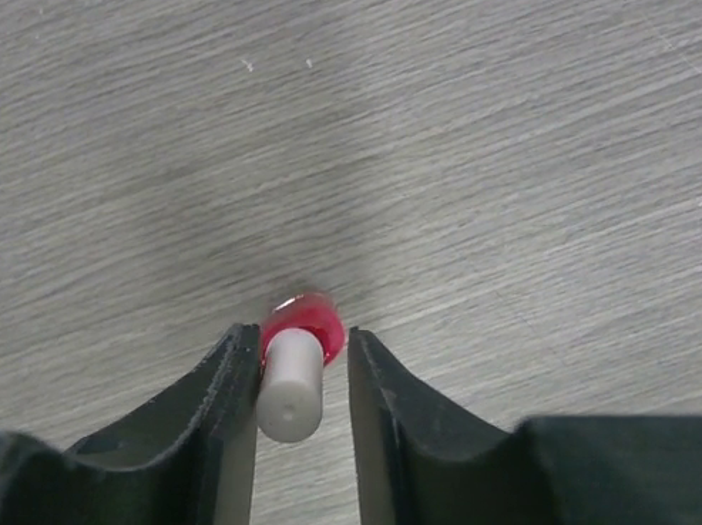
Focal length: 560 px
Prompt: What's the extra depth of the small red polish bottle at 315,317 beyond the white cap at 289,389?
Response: approx. 1.9 inches

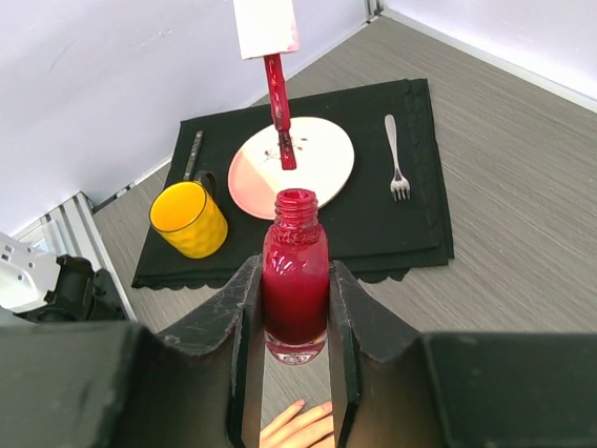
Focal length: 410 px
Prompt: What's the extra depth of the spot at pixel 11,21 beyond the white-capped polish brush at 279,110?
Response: approx. 18.2 inches

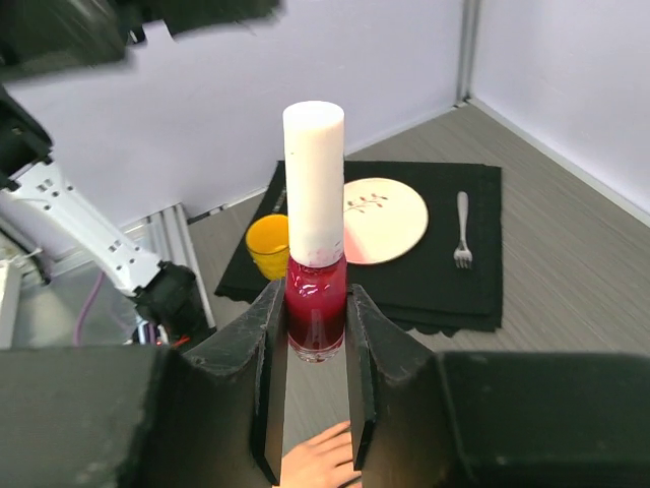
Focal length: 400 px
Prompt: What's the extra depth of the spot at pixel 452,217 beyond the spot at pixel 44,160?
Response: approx. 9.9 inches

